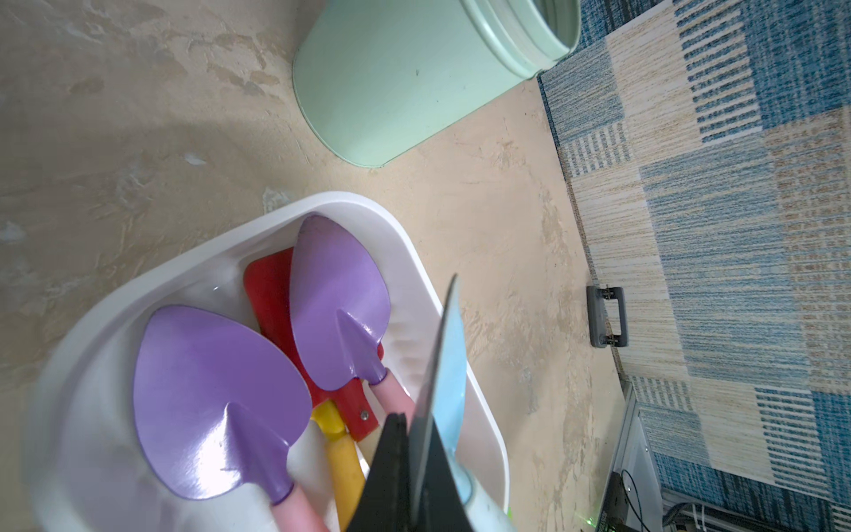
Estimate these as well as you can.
Quick check: the purple blade seen at (223, 403) wider than 4 centimetres? Yes.
